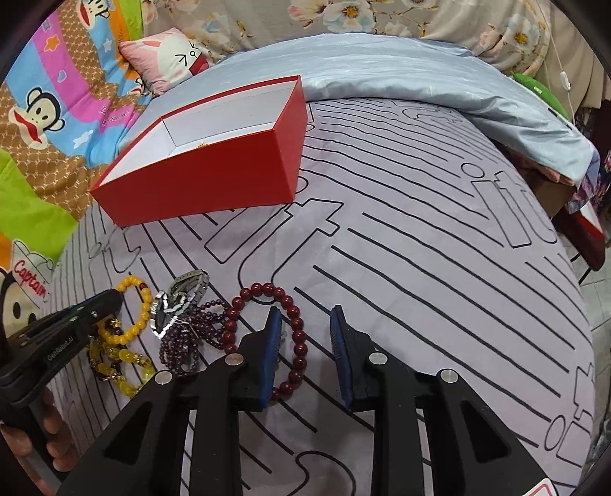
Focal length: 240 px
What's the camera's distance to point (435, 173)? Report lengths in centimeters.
18.2cm
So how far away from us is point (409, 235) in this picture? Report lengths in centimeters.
15.1cm
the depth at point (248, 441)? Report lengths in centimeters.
9.7cm
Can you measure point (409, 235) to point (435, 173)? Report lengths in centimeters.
8.3cm
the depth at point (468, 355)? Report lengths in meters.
0.101m
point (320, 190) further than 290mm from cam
Nope
